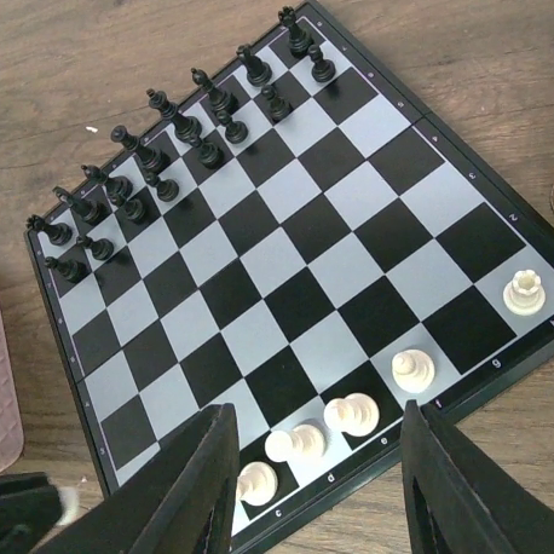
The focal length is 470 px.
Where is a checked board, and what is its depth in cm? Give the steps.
Position in the image: (350, 238)
Endpoints: (94, 453), (469, 150)
Size in pixels = sqrt((469 - 94)^2 + (453 - 150)^2) = 482 px
True size: about 27.7 cm
Depth = focal length * true size / size in pixels = 470 * 27.7 / 482 = 27.0 cm
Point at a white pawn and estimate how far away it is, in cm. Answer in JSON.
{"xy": [355, 415], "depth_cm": 21.4}
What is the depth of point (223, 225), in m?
0.296
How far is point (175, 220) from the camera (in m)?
0.311
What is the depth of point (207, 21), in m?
0.391
